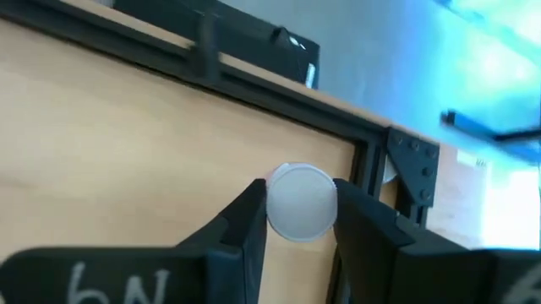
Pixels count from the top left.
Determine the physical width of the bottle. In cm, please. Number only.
2.5

